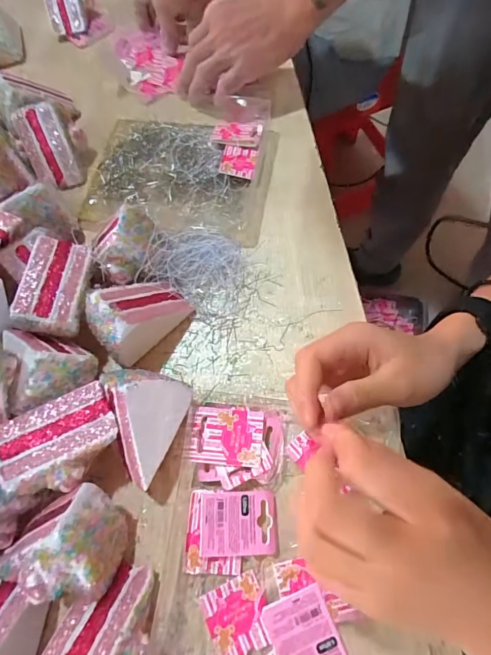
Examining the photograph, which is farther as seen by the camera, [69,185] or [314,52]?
[314,52]

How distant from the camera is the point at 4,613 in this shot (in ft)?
0.901

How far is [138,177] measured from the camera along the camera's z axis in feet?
1.507

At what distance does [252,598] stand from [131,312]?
242mm

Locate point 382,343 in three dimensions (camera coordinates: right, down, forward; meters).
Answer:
(0.091, 0.010, 0.254)

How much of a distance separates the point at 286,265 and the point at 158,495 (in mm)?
249

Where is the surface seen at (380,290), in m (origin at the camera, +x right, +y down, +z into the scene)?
(0.380, -0.105, 1.087)

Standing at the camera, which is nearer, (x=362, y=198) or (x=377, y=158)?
(x=362, y=198)

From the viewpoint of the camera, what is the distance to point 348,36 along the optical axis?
0.652 metres

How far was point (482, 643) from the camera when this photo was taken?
18.1cm

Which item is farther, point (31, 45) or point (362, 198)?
point (362, 198)

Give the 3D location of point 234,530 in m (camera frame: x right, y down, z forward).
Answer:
(-0.008, 0.156, 0.302)

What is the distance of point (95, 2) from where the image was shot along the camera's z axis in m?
0.570

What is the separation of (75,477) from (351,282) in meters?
0.299

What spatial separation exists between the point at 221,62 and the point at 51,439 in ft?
1.357

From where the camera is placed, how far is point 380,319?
3.506 feet

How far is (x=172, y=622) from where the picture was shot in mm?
294

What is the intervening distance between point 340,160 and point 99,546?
1305 mm

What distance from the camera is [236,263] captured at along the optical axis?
1.339 ft

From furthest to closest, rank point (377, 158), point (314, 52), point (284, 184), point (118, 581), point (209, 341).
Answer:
point (377, 158) > point (314, 52) > point (284, 184) > point (209, 341) > point (118, 581)

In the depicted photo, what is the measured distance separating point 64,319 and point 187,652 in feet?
0.893

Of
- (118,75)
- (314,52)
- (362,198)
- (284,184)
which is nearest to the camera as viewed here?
(284,184)

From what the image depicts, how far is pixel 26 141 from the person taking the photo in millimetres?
450
